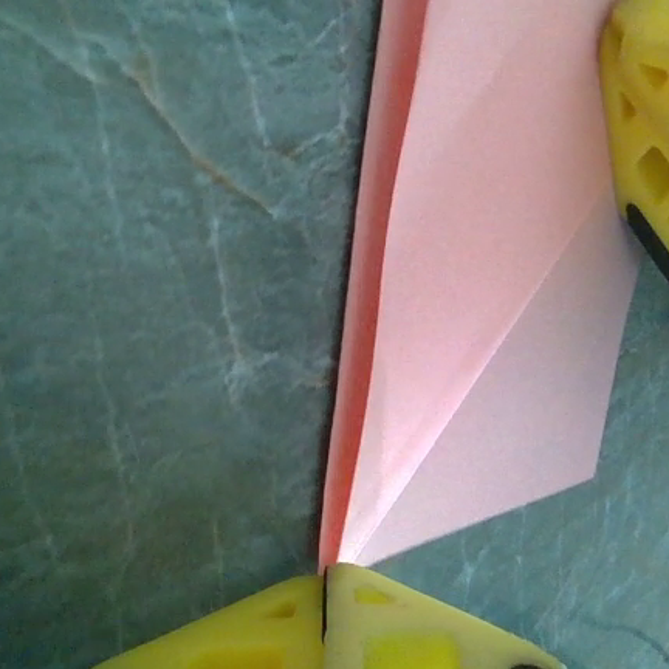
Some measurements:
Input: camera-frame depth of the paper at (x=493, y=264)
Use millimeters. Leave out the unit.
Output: 107
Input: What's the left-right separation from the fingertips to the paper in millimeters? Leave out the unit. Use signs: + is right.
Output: +27
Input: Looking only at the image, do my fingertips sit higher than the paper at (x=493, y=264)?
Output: no
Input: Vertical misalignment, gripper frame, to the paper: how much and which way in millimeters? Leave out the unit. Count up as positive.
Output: +43
